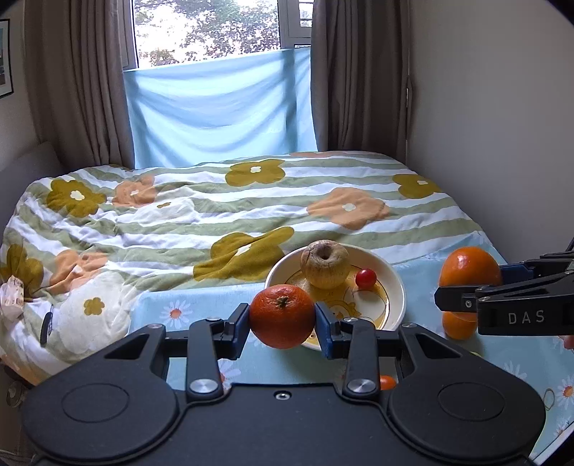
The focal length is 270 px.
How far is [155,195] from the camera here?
105.7 centimetres

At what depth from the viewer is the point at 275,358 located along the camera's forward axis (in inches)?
12.50

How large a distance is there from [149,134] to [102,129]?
0.305 m

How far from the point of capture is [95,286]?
2.109ft

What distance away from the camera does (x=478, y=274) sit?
0.152 meters

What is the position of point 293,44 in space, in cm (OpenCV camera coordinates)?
(6.5, -115.6, 119.2)

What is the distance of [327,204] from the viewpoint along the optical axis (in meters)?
0.931

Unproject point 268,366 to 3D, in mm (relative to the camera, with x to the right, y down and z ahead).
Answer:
(-17, 146, 309)

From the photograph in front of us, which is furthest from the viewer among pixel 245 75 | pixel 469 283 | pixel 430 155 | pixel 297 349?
pixel 245 75

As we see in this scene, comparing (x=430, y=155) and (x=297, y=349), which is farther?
(x=430, y=155)

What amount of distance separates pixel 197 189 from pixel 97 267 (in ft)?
1.686

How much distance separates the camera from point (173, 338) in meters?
0.093

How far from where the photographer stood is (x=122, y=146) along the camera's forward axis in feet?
4.278

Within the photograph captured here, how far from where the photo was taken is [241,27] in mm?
1111

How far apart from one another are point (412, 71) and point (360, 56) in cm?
30.1

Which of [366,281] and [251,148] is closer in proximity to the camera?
[366,281]

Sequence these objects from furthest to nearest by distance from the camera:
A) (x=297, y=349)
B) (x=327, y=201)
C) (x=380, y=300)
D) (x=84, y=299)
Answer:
1. (x=327, y=201)
2. (x=84, y=299)
3. (x=380, y=300)
4. (x=297, y=349)

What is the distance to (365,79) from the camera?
46.88 inches

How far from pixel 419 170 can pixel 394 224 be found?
2.387ft

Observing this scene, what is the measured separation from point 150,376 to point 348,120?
1551 mm

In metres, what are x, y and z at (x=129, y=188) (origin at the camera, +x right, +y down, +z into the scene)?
(-0.739, -0.293, 1.115)

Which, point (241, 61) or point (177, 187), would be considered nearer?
point (177, 187)

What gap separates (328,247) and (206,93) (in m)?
1.369
